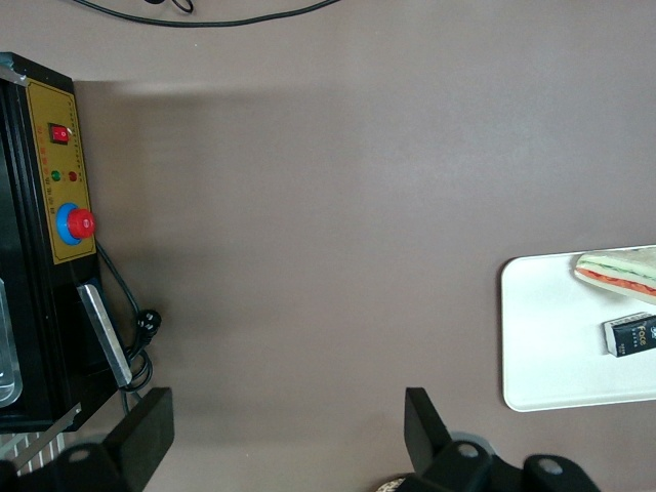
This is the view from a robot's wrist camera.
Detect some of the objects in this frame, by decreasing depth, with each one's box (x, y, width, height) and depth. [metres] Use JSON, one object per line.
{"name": "white tray", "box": [501, 252, 155, 160], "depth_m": 0.616}
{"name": "small black box", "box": [604, 313, 52, 44], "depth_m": 0.587}
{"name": "sandwich", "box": [574, 247, 82, 57], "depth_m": 0.522}

